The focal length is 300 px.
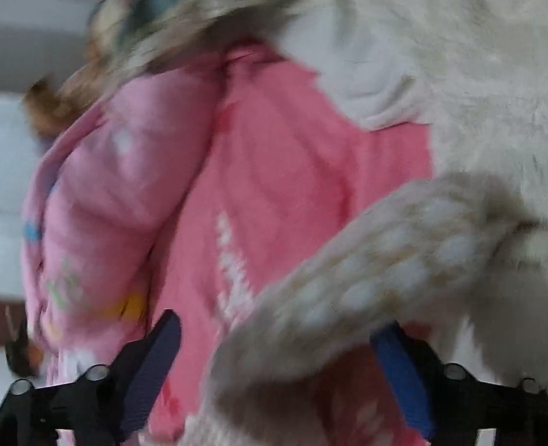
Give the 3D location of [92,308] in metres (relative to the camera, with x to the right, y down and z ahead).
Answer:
(-0.347, 0.159, 0.475)

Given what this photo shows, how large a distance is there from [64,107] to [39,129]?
0.078 m

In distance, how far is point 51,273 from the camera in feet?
1.543

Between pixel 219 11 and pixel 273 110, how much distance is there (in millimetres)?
119

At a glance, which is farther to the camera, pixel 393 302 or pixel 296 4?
pixel 296 4

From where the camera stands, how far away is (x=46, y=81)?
1.429 feet

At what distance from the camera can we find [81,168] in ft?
1.294

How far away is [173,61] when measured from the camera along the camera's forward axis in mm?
226

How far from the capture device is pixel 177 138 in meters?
0.371

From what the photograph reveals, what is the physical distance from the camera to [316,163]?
0.239m

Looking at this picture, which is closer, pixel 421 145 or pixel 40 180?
pixel 421 145

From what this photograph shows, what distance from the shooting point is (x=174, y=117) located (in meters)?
0.358

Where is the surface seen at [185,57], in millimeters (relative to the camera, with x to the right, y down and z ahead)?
(-80, -152, 234)

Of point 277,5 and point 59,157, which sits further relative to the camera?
point 59,157

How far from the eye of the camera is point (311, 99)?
0.243 m

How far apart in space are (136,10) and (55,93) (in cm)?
43.7

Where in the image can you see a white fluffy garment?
(542,111)
